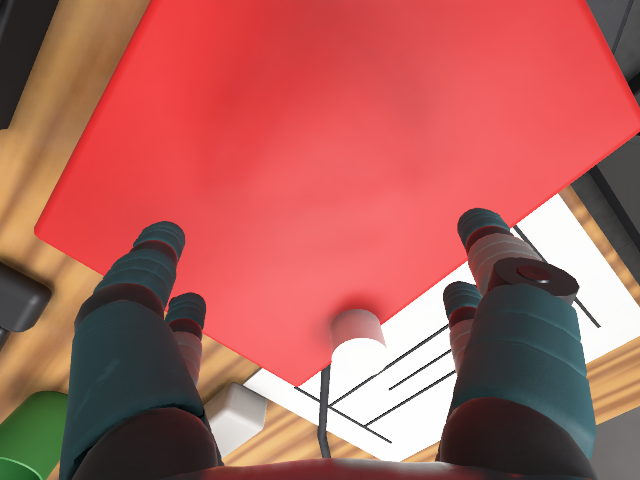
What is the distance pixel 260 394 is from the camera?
42.3 cm

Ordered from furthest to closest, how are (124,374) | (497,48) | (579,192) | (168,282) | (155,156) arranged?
(579,192) > (155,156) > (497,48) > (168,282) > (124,374)

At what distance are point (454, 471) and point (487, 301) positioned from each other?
4.2 cm

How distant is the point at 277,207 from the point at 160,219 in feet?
0.273

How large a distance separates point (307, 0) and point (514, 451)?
0.612 feet

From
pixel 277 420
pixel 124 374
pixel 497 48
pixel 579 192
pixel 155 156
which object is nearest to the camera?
pixel 124 374

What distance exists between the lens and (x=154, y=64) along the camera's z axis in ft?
0.505

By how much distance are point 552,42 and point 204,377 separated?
50.9 cm

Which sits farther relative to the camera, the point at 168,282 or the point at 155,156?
the point at 155,156

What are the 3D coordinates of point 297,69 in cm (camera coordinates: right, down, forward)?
(-1.3, -9.6, 15.6)

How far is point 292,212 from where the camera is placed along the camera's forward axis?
0.194m

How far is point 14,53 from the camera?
217mm

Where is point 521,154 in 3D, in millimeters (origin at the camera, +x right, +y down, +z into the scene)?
(129, -55, 177)

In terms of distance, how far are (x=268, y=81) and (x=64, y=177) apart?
149 millimetres

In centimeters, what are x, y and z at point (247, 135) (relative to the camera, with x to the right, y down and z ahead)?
(-4.5, -6.4, 17.1)

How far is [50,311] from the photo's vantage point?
14.07 inches

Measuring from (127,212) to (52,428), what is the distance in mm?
425

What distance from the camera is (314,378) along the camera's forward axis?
407 mm

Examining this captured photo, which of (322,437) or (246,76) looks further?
(322,437)

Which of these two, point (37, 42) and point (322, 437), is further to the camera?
point (322, 437)

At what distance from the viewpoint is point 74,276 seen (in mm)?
334

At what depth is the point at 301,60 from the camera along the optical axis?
15.4cm

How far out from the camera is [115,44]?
0.232 meters
